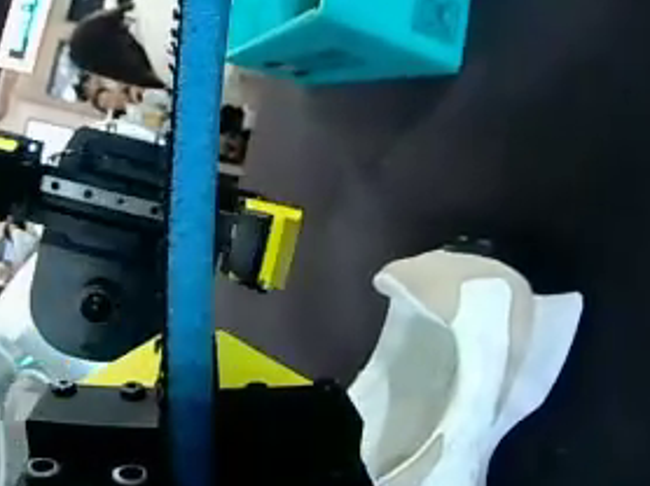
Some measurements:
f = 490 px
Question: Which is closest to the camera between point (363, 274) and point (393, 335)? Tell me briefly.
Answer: Looks like point (393, 335).

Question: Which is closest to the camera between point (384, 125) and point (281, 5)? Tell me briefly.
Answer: Looks like point (384, 125).

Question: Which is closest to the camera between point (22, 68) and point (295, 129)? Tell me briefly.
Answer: Looks like point (295, 129).

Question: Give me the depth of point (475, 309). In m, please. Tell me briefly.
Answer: Roughly 0.24 metres from the viewpoint.

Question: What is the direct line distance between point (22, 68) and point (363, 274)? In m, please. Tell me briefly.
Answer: Somewhere around 6.64 metres.

